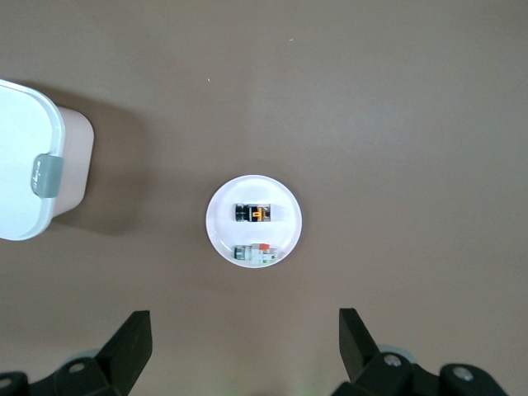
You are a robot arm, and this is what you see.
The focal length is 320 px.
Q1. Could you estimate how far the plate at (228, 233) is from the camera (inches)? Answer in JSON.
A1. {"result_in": 24.9}

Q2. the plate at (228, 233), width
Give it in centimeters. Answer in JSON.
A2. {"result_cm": 18.4}

